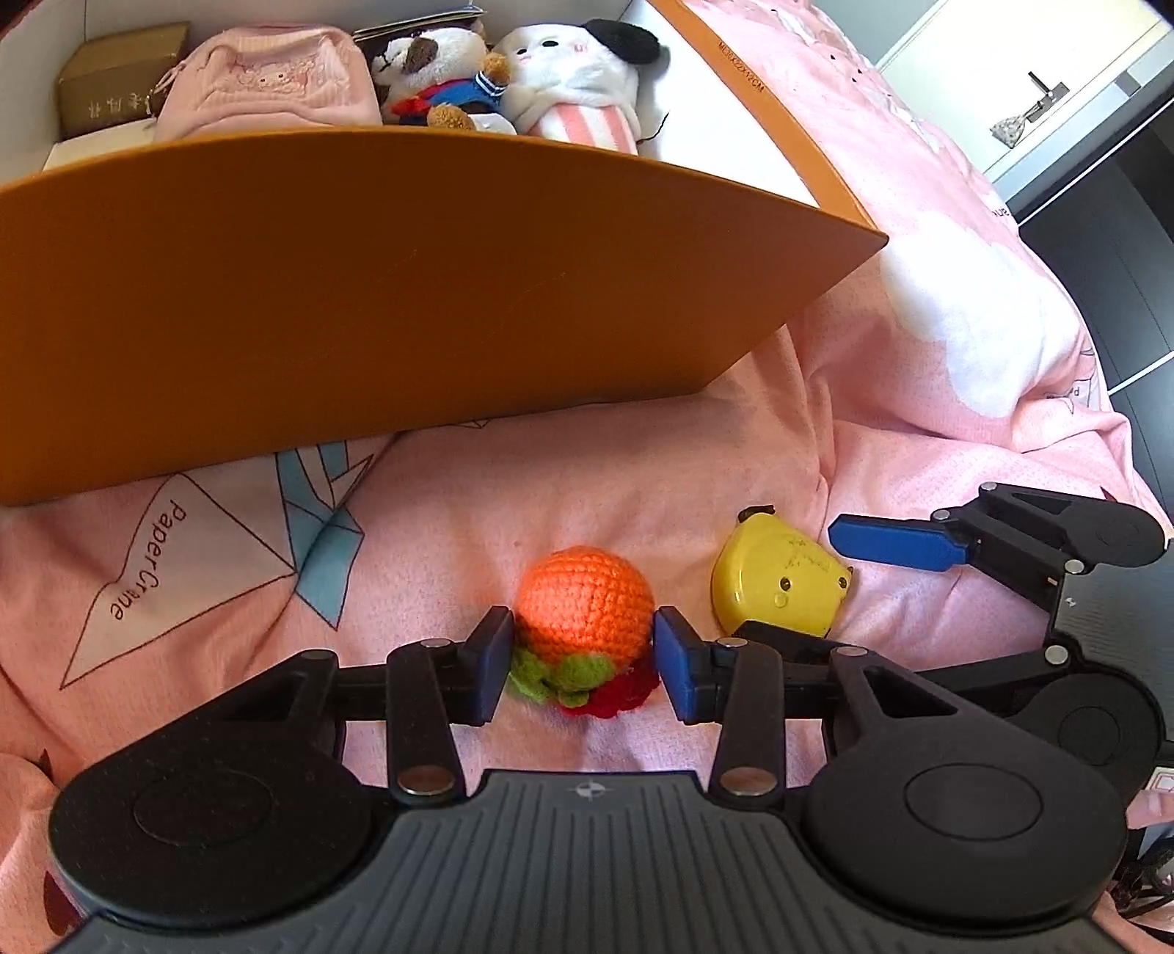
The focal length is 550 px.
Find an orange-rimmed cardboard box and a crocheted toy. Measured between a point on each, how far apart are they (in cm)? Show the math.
Orange-rimmed cardboard box: at (234, 296), depth ≈ 8.4 cm
Crocheted toy: at (585, 604), depth ≈ 14.5 cm
Offset in the image plane ≈ 9.5 cm
Depth offset = 14.5 − 8.4 = 6.1 cm
Distance = √(offset in the image plane² + depth offset²) = √(9.5² + 6.1²) = 11.3 cm
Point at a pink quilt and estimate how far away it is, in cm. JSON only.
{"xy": [947, 369], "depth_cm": 22.7}
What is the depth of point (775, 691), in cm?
8.5
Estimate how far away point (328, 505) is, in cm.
16.0
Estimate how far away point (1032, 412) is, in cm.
24.6
